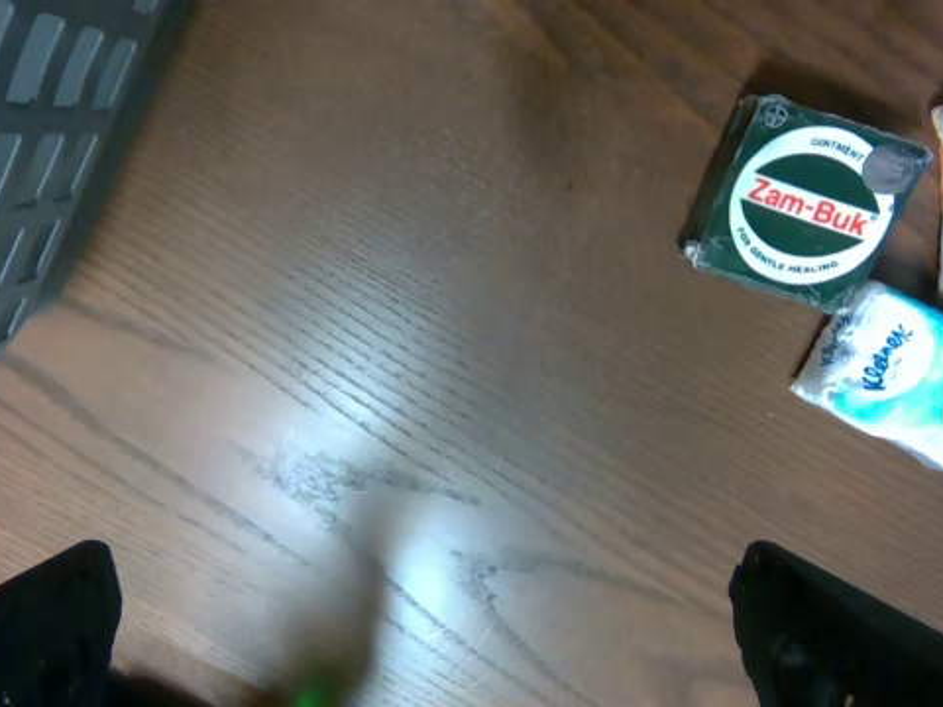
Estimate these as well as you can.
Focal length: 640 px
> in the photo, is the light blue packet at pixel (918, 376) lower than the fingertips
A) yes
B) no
B
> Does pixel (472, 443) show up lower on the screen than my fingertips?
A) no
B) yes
A
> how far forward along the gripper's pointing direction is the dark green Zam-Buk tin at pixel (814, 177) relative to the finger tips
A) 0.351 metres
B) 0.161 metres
B
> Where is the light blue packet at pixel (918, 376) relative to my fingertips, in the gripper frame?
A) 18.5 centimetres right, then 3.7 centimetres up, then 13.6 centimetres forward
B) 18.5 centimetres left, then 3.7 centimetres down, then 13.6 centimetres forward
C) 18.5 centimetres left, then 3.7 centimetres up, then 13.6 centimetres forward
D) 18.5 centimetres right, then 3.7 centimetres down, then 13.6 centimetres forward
D
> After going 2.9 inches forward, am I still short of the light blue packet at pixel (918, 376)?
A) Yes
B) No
A
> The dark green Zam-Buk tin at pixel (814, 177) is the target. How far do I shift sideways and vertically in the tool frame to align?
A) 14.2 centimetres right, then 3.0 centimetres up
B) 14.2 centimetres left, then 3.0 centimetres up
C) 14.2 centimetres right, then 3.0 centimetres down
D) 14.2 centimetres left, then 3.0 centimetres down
A
